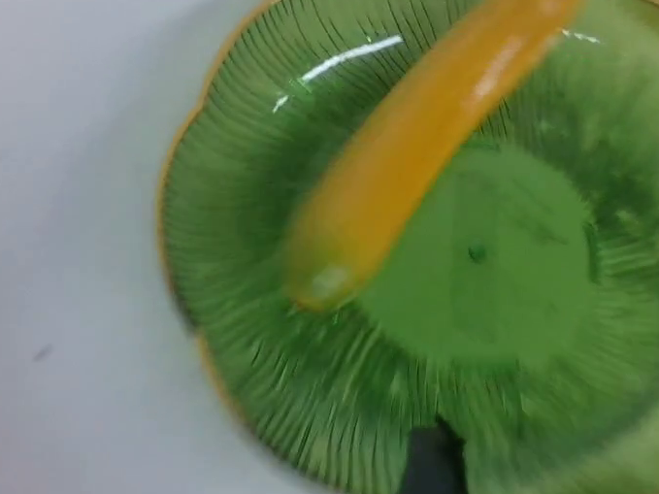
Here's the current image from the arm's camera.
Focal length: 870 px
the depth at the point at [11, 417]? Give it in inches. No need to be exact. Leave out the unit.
13
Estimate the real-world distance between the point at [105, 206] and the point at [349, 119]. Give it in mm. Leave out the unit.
104
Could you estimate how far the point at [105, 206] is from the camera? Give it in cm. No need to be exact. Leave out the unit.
35
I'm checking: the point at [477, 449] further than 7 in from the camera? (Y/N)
Y.
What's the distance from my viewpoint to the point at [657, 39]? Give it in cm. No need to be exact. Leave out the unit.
36
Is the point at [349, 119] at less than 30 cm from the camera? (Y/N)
N.
